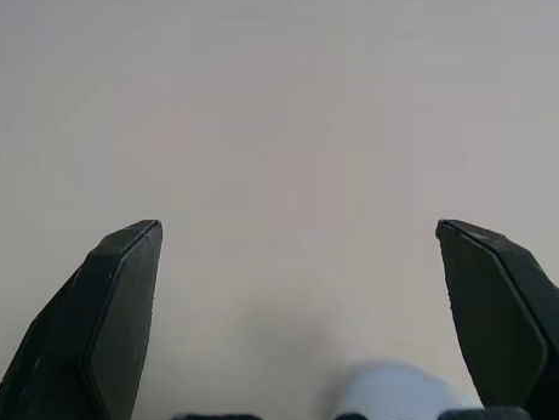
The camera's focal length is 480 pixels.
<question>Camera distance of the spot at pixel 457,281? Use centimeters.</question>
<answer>11.7 centimeters.</answer>
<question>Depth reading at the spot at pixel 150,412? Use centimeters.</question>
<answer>18.9 centimeters.</answer>
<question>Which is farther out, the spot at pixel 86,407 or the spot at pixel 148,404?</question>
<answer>The spot at pixel 148,404.</answer>
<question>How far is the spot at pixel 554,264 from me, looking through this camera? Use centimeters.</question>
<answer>23.9 centimeters.</answer>
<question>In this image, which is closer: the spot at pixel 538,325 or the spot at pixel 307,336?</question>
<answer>The spot at pixel 538,325.</answer>
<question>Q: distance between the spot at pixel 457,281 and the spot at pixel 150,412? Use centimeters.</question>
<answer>13.5 centimeters.</answer>
